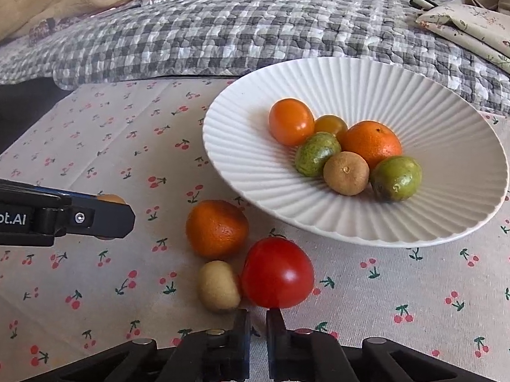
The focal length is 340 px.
(1) If we cropped this photo down to only its left half, would the part of the cherry-print cloth at <480, 308> still be in it?
Solution: No
(2) Would panning the wrist camera slightly right bring the white ribbed plate at <458, 178> nearer the image centre?
Solution: Yes
(3) Want the white ribbed plate at <458, 178> closer to the image centre? Push it from which side, left or right?
Solution: Right
